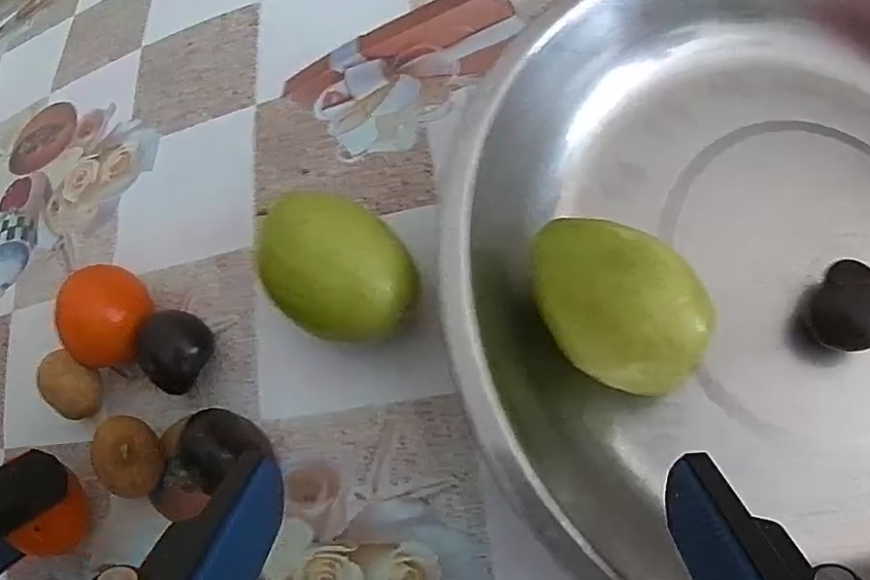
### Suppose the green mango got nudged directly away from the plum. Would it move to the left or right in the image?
left

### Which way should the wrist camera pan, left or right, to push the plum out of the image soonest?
left

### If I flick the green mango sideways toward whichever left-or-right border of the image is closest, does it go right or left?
right

